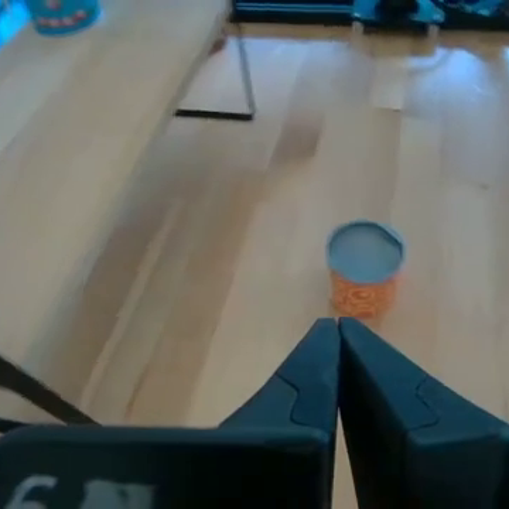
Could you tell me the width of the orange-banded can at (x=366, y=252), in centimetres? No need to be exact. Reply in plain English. 6 centimetres, roughly.
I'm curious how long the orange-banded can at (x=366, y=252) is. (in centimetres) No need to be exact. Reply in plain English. It measures roughly 8 centimetres.
